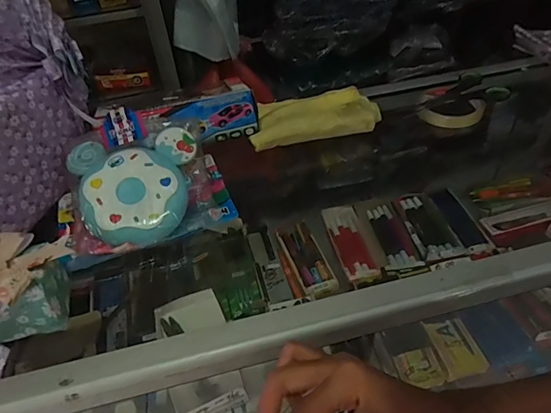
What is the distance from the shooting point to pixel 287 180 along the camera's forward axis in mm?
1654

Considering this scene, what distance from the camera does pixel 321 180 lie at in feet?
5.454

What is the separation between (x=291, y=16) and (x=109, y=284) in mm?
860

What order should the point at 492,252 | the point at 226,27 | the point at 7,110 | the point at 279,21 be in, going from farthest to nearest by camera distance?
the point at 279,21, the point at 226,27, the point at 492,252, the point at 7,110

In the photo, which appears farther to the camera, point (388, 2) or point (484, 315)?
point (388, 2)

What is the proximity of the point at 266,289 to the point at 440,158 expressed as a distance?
1297 mm

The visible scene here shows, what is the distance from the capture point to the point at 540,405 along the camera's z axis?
290mm

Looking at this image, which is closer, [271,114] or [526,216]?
[271,114]

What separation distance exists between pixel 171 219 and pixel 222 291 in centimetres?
24.8

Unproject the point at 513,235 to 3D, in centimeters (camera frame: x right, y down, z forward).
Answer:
(38.8, 4.8, 67.8)

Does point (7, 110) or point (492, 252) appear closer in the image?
point (7, 110)

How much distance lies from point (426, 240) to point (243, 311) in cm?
33.3

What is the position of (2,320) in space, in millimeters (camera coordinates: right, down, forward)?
(-222, 93, 337)

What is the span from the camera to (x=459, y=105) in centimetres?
58.9

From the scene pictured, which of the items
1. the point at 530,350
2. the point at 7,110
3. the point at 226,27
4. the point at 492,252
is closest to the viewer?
the point at 7,110

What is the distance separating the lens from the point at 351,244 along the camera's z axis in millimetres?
700

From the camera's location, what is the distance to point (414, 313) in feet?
1.236

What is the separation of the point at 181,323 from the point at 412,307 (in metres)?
0.316

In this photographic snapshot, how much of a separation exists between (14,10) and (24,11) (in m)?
0.016

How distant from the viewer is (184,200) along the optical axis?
43.7 centimetres

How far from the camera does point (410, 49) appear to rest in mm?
1317

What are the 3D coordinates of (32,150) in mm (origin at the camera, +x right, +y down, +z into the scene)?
(-260, -60, 443)

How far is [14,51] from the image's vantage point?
1.434 ft
